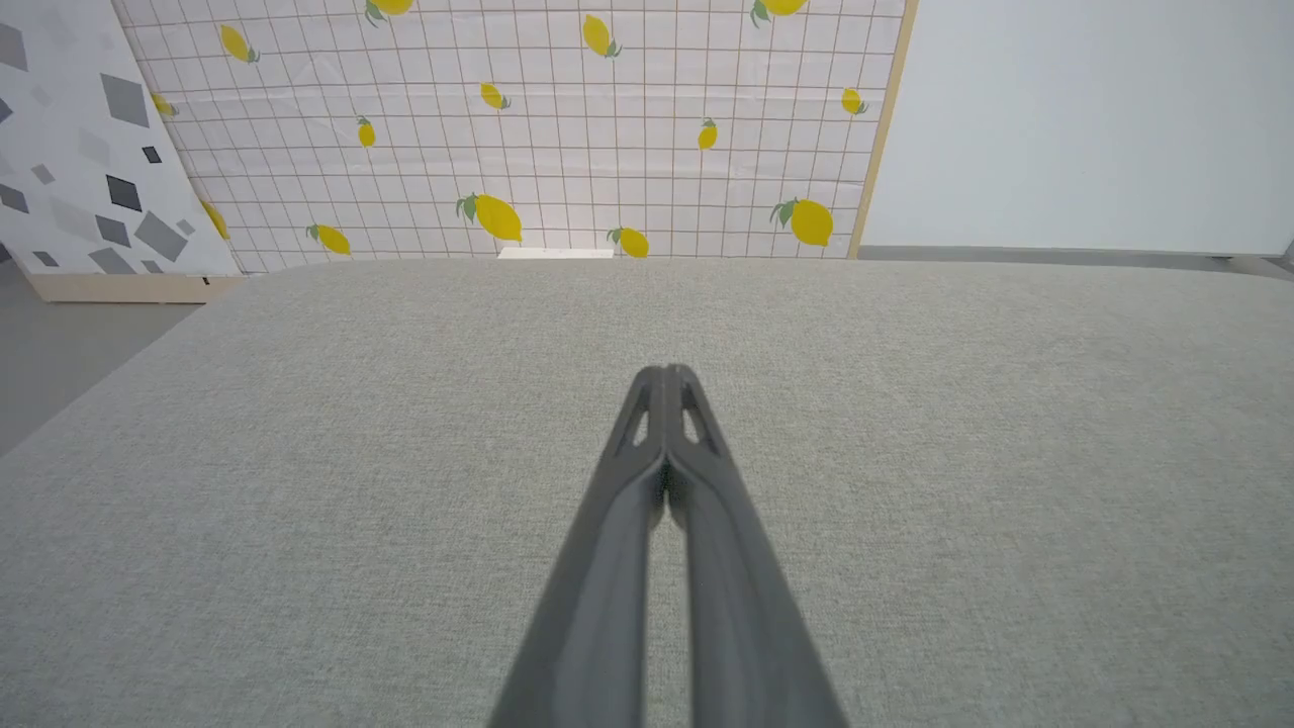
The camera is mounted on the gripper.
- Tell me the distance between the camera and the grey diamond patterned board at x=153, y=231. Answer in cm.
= 97.5
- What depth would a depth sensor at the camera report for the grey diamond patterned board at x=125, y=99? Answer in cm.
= 81.5
